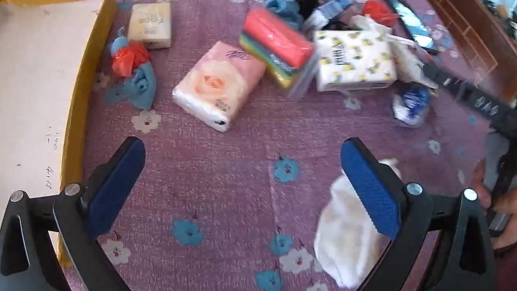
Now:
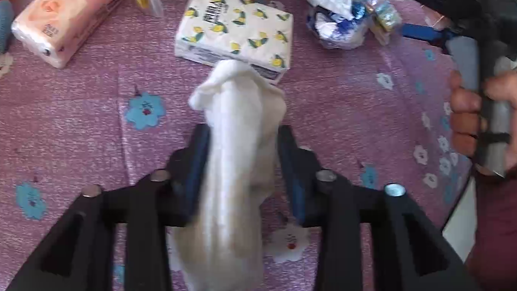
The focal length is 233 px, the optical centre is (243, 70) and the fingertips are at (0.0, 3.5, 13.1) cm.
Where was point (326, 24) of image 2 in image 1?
[401, 108]
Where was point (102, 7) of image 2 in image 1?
[253, 88]
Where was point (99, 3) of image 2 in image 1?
[254, 85]
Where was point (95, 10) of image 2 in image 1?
[250, 91]
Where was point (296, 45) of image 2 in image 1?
[380, 122]
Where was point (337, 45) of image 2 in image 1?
[407, 124]
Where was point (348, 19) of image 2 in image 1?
[416, 105]
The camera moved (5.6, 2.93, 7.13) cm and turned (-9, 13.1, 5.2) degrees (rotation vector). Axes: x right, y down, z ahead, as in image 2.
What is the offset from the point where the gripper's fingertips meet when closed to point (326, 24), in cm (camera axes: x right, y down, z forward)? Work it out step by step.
Match in image 1: (401, 108)
Lens distortion: too large to triangulate
Depth: about 17.4 cm
Right of the camera: about 6.6 cm
Down from the camera: about -3.6 cm
Offset = (right, down, depth) - fingertips = (6.6, -3.6, 17.4) - (0.0, 3.5, 13.1) = (6.6, -7.1, 4.3) cm
Between the fingers? no
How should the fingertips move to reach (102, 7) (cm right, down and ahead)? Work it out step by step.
Match in image 1: (253, 88)
Lens distortion: too large to triangulate
Depth: about 13.5 cm
Right of the camera: about -9.8 cm
Down from the camera: about -4.3 cm
Offset = (right, down, depth) - fingertips = (-9.8, -4.3, 13.5) - (0.0, 3.5, 13.1) = (-9.8, -7.8, 0.4) cm
Between the fingers? no
